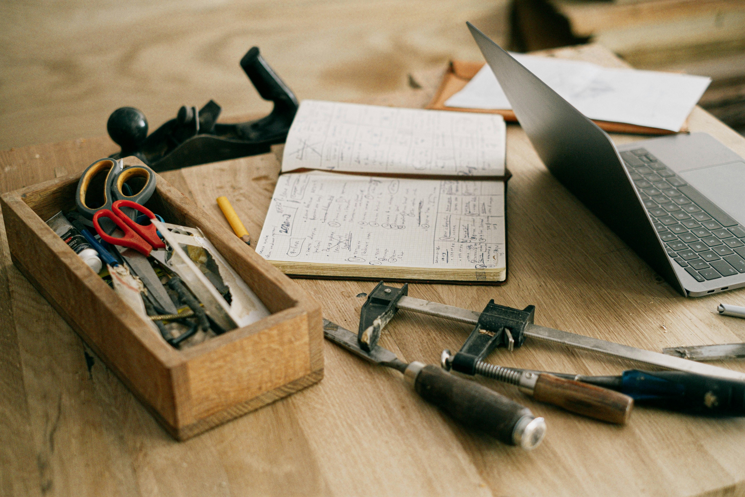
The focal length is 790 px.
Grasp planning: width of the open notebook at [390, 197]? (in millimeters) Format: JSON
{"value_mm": 234}
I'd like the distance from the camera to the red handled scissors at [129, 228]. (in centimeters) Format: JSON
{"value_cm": 63.8}
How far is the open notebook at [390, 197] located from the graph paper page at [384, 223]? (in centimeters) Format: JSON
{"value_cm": 5.2}
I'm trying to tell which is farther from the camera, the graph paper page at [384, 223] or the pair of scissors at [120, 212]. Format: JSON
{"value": "graph paper page"}
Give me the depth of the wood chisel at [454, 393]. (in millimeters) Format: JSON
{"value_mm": 556}
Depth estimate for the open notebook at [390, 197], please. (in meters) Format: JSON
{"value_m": 0.798}
